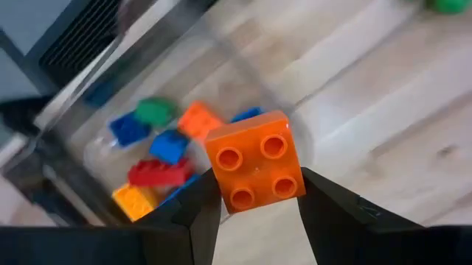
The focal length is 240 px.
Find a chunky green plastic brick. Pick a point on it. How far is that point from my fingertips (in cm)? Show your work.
Where the fingertips would meet: pixel (260, 176), depth ≈ 11.0 cm
Chunky green plastic brick: pixel (156, 110), depth ≈ 24.0 cm
Ahead = object depth − fingertip depth = 24.0 − 11.0 = 13.0 cm
Right of the fingertips ≈ -9.2 cm
Down from the fingertips ≈ -4.4 cm
Distance = √(ahead² + right² + down²) = √(13.0² + (-9.2)² + (-4.4)²) = 16.5 cm
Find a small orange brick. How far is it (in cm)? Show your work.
Location: (251, 152)
Opposite edges: (214, 172), (295, 151)
Size in pixels = √((295 − 214)² + (172 − 151)²) = 84 px
True size ≈ 3.1 cm
Depth = focal length × true size ÷ size in pixels = 240 × 3.1 ÷ 84 = 8.9 cm
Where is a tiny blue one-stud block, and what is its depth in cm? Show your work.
Location: (169, 144)
Opposite edges: (160, 160), (178, 132)
Size in pixels = √((178 − 160)² + (160 − 132)²) = 33 px
True size ≈ 3.6 cm
Depth = focal length × true size ÷ size in pixels = 240 × 3.6 ÷ 33 = 26.2 cm
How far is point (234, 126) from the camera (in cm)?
9.7
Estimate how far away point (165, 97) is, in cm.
27.5
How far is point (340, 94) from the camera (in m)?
0.257
